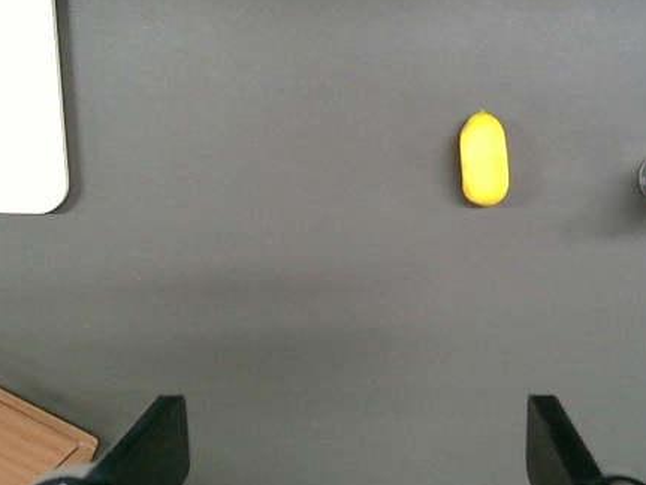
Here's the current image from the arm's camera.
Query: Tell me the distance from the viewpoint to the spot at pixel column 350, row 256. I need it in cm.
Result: About 59.1 cm
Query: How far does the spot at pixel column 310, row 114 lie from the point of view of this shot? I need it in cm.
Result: About 56.5 cm
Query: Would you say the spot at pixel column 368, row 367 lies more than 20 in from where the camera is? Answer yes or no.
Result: Yes
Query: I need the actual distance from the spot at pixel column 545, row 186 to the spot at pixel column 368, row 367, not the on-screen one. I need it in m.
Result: About 0.261 m
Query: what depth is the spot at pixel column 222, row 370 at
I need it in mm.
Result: About 640 mm
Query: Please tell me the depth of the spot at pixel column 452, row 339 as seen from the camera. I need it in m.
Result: About 0.594 m
